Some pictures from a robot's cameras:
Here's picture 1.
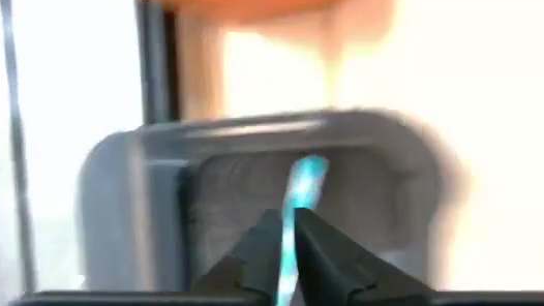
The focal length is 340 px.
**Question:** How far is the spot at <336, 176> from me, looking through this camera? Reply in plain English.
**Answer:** 18.0 cm or so.

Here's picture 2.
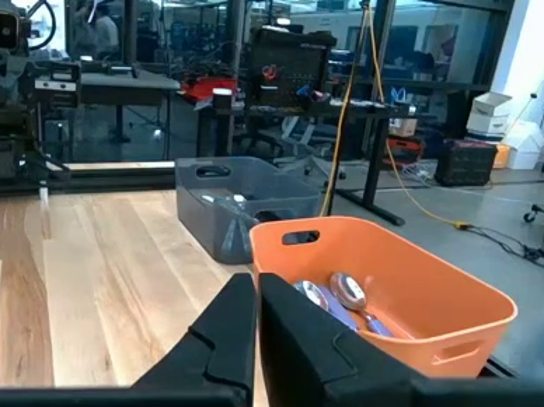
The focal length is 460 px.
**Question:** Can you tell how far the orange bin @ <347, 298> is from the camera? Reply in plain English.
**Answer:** It's roughly 45.9 cm from the lens.

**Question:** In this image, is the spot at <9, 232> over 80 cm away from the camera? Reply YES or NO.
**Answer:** NO

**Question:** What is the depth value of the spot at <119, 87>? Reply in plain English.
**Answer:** 106.6 cm or so.

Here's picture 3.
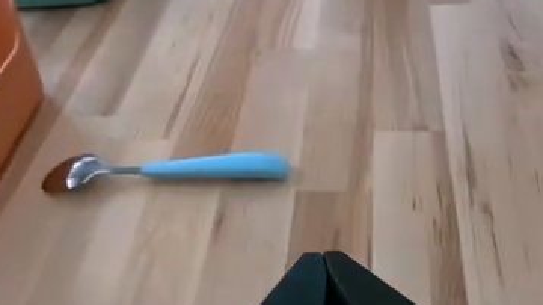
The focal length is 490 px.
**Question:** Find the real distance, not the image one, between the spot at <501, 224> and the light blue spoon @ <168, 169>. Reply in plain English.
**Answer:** Best guess: 18.8 cm.

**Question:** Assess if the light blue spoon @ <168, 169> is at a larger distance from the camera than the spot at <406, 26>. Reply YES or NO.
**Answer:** NO

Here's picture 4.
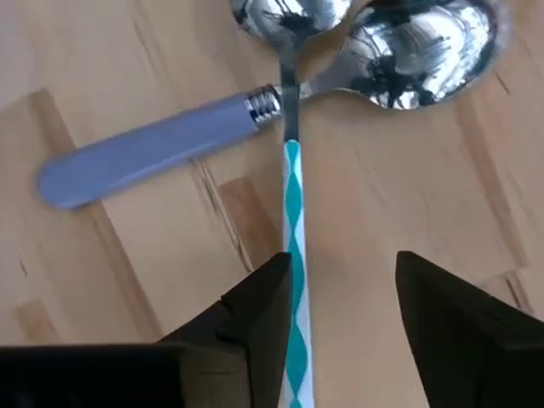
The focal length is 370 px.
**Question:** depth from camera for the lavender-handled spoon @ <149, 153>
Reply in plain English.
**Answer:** The depth is 12.4 cm.

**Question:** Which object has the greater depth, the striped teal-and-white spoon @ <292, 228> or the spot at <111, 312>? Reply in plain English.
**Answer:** The spot at <111, 312> is deeper.

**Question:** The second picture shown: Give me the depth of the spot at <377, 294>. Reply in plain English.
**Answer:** Looks like 47.3 cm.

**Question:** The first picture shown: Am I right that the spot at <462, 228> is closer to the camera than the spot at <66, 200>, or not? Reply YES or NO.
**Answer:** YES

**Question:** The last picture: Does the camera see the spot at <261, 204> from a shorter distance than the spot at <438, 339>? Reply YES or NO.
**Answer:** NO

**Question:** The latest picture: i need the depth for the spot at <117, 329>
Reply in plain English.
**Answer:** Roughly 14.5 cm from the viewpoint.

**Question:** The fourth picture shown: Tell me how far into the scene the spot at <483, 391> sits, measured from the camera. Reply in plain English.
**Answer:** About 5.8 cm from the camera.

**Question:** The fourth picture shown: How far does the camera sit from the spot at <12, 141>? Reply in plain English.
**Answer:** Looks like 14.2 cm.

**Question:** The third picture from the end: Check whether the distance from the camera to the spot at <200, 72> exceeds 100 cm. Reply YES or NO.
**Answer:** YES

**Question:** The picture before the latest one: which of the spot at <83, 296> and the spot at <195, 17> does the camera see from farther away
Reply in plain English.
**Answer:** That's the spot at <195, 17>.

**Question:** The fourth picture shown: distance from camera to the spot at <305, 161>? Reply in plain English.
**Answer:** Maybe 11.8 cm.

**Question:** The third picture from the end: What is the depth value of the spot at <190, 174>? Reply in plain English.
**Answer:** Roughly 66.3 cm.

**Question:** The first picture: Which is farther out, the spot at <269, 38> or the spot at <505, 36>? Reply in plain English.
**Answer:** The spot at <269, 38> sits farther back.

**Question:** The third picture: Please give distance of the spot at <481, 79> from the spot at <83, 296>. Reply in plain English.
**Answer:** I get 27.9 cm.

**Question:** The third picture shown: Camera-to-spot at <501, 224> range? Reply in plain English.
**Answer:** Depth: 24.8 cm.

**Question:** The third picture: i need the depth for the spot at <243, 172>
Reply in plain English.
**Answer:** I'd estimate 28.6 cm.

